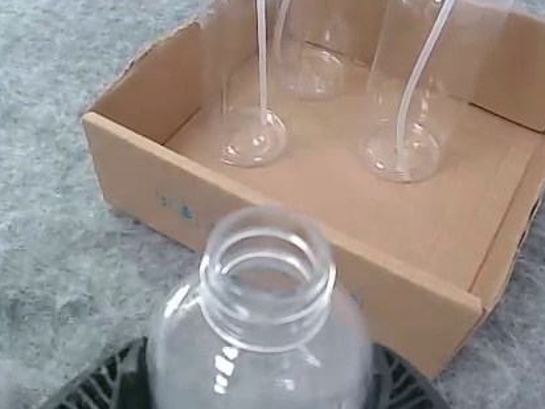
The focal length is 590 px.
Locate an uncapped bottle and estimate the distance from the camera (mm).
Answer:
(259, 362), 110 mm

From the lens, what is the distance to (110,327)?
0.752 feet

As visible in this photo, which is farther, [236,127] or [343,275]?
[236,127]

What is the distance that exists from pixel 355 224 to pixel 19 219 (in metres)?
0.150

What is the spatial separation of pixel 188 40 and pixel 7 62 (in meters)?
0.120

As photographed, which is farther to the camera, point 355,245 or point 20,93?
point 20,93

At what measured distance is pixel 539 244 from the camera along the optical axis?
27.5cm

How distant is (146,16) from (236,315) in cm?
29.4

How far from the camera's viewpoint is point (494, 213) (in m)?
0.280

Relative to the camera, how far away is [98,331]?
22.8 cm

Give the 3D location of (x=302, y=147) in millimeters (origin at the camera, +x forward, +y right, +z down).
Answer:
(298, 15, -28)

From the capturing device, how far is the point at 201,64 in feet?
0.944

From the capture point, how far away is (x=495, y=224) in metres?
0.276

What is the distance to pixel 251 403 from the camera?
11.1 cm

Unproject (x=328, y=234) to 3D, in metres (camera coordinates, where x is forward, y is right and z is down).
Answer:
(0.195, 0.018, 0.010)

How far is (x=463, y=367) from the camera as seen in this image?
23.4 cm

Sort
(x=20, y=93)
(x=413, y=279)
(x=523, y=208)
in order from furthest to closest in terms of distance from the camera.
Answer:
(x=20, y=93), (x=523, y=208), (x=413, y=279)

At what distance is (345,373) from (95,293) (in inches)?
5.95
